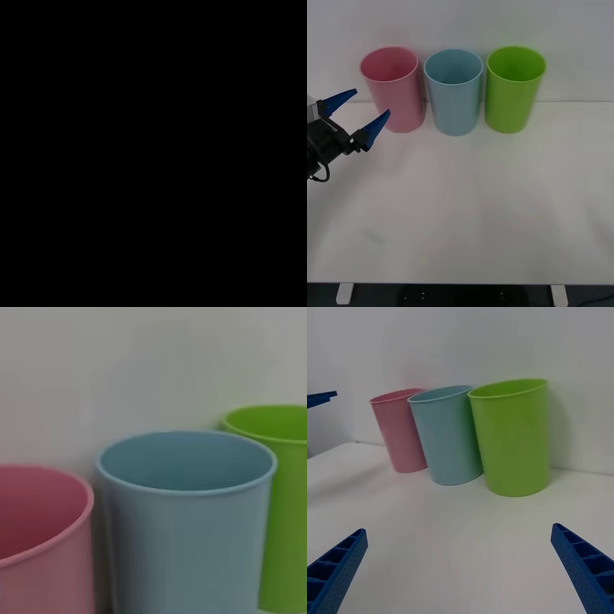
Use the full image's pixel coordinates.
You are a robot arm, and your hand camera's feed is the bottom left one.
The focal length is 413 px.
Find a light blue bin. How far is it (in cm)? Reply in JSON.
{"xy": [183, 559], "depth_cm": 33.6}
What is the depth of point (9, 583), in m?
0.24
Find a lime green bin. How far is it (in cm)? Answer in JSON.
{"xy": [300, 501], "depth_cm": 44.3}
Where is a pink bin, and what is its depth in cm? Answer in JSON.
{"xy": [1, 611], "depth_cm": 24.5}
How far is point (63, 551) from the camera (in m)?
0.26
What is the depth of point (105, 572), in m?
0.47
